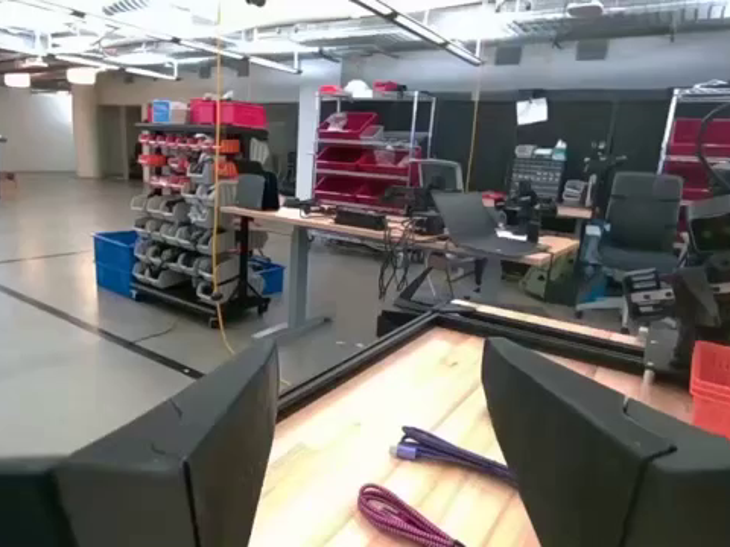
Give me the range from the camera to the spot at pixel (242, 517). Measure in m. roughly 0.080 m
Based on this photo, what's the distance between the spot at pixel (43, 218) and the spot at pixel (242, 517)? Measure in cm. roughly 664.0 cm
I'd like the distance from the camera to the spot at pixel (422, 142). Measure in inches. roughly 239.7 in
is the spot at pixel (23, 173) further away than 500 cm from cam yes
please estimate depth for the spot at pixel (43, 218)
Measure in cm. roughly 552.8 cm
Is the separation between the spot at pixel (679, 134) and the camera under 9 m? yes
